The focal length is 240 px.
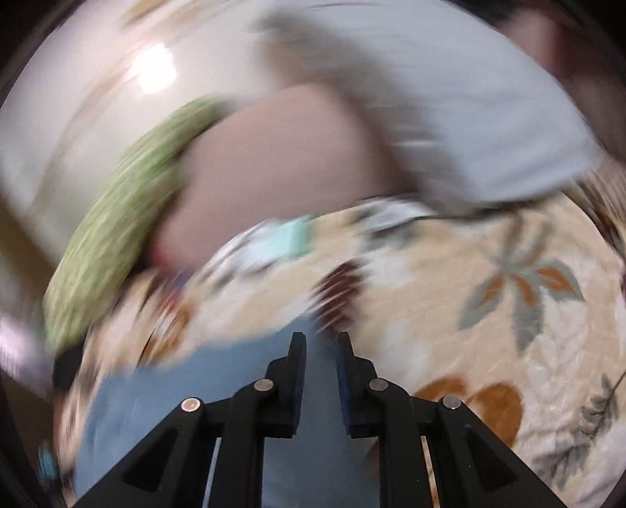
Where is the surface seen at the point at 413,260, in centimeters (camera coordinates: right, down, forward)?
(10.1, -1.5, 24.1)

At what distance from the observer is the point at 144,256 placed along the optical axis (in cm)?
43.7

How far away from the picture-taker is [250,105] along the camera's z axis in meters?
0.344

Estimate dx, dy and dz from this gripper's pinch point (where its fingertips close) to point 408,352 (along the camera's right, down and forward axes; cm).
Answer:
(7.5, 2.9, 5.4)

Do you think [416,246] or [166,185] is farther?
[166,185]

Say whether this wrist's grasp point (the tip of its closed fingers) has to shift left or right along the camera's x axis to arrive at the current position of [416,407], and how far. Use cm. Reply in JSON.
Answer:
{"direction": "right", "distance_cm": 3.1}

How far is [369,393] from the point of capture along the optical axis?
0.233ft

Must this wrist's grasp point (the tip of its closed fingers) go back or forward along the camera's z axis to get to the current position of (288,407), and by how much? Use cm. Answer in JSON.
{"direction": "back", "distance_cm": 6.0}

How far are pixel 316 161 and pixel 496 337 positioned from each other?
1.039ft

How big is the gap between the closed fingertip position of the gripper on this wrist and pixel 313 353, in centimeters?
8.4

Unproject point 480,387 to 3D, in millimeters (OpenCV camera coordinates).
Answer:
(125, 87, 139)

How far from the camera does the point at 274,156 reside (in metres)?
0.329

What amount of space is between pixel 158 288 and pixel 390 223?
416 mm

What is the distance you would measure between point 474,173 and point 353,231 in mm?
168

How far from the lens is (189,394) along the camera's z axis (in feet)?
0.701

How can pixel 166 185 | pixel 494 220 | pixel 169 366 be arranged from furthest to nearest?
pixel 166 185 > pixel 169 366 > pixel 494 220

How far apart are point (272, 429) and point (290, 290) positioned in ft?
0.707

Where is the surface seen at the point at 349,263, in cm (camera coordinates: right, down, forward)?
(3.6, -1.2, 27.1)

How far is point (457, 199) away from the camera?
0.213 m

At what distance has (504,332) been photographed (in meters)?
0.156

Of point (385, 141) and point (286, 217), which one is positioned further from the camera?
point (286, 217)

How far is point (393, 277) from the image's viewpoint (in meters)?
0.237

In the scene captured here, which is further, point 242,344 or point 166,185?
point 166,185

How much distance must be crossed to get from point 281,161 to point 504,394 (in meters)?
0.388

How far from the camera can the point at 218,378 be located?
0.709 ft

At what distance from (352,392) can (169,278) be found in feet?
1.430

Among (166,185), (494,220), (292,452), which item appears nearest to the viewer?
(292,452)
